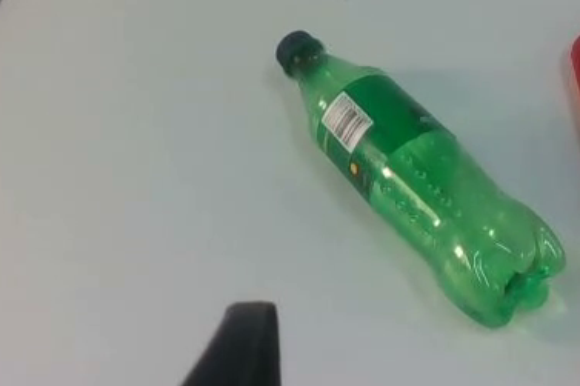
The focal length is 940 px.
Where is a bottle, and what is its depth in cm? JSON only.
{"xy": [493, 256], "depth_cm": 47.4}
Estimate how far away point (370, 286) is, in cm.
51.7
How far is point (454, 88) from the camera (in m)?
0.633
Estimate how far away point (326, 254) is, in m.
0.535
